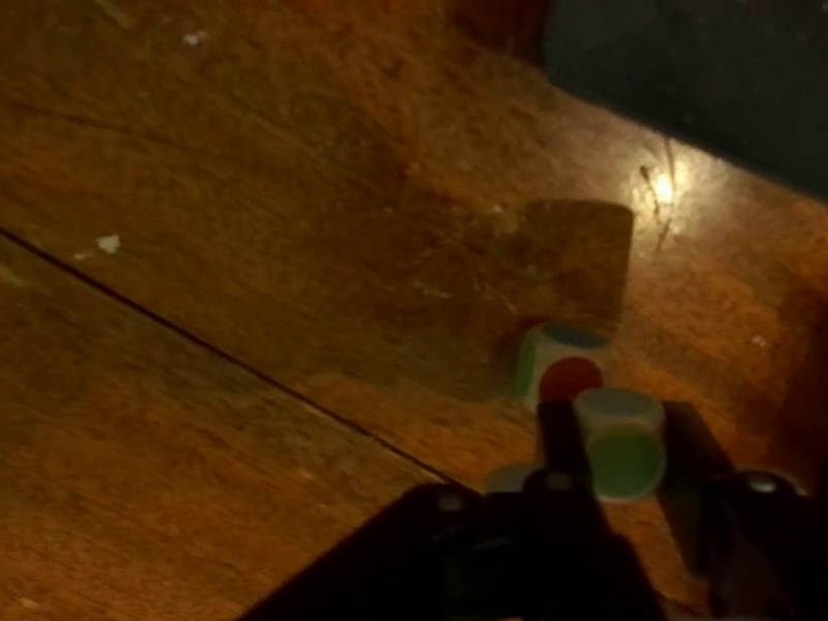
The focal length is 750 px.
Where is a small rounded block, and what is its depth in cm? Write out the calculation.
Pixel: (563, 350)
Edges: (517, 366), (605, 366)
Size in the image = 605 - 517 = 88 px
True size ≈ 2.2 cm
Depth = focal length × true size / size in the image = 750 × 2.2 / 88 = 18.8 cm
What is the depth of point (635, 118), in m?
0.14
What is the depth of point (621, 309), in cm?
19.3
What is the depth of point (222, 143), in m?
0.17
